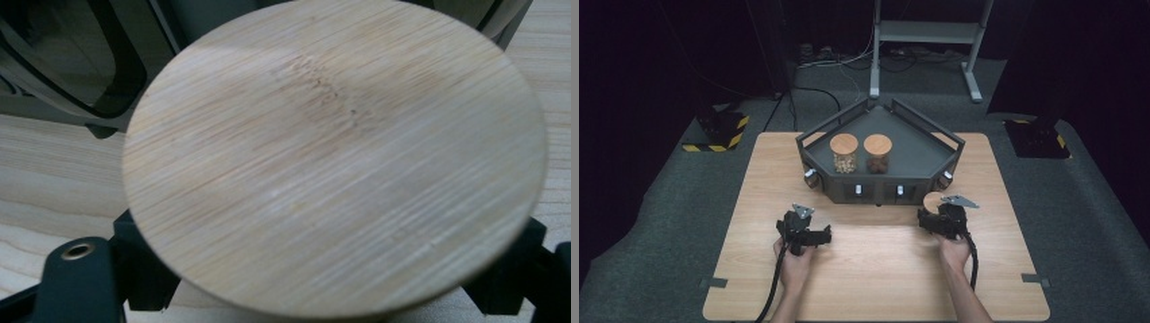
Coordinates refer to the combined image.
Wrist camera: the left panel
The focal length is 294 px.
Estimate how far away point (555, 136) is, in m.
0.135
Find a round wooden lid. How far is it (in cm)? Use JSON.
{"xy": [333, 155], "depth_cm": 4.3}
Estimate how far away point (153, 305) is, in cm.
6.6
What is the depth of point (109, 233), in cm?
13.9
